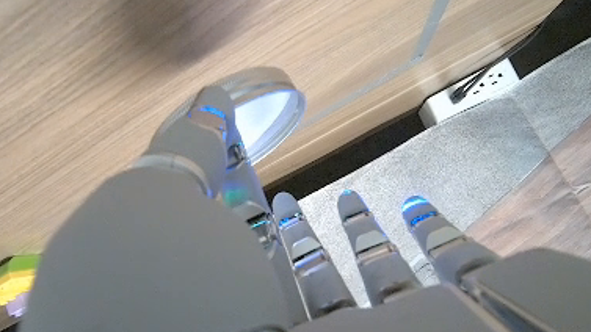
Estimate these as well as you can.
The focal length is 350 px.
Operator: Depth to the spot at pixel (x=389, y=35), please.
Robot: Roughly 37.7 centimetres.
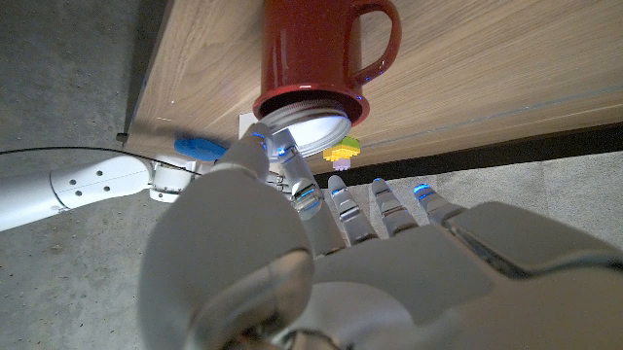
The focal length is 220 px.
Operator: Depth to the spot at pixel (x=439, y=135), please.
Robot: Roughly 48.9 centimetres.
